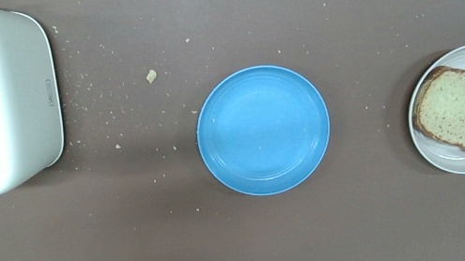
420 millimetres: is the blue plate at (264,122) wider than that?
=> No.
